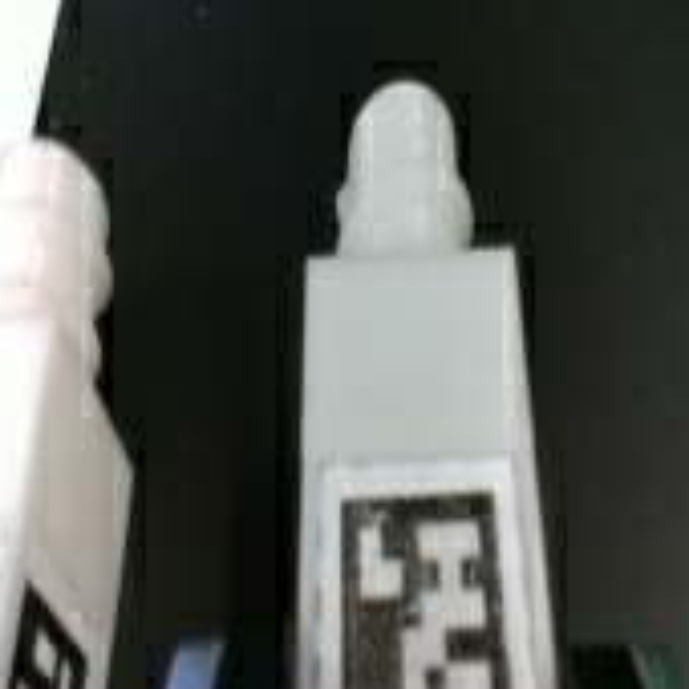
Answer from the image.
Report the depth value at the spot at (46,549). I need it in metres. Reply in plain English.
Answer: Around 0.092 m.
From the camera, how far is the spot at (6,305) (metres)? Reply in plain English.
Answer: Roughly 0.103 m from the viewpoint.
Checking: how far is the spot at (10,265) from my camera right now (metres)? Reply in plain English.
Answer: I'd estimate 0.107 m.
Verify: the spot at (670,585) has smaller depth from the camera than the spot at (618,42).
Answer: Yes.
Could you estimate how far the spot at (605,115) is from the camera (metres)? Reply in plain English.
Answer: Somewhere near 0.136 m.
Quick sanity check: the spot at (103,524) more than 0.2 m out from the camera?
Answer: No.
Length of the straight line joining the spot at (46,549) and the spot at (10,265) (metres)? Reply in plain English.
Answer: Around 0.031 m.
